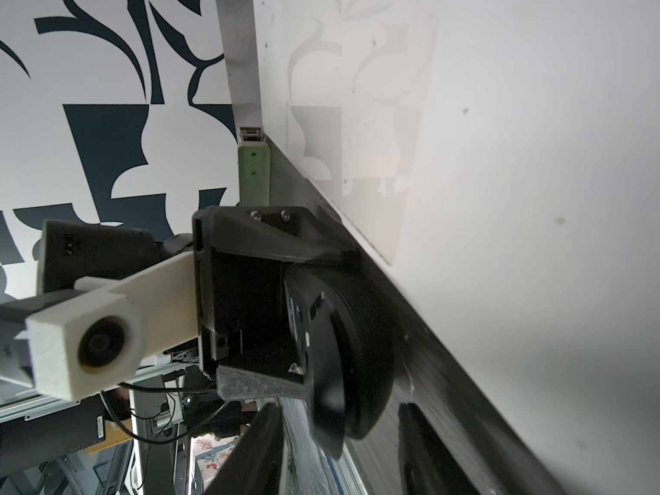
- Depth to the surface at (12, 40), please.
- The camera is 20.0 inches from the surface at (12, 40).
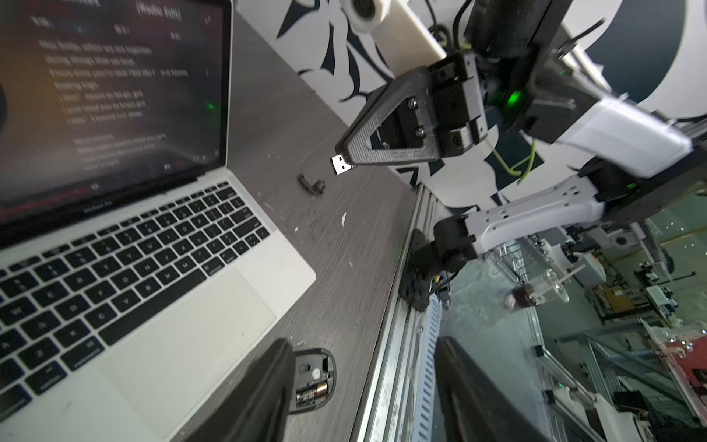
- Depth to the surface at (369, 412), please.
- The camera is 13.6 inches from the surface at (369, 412).
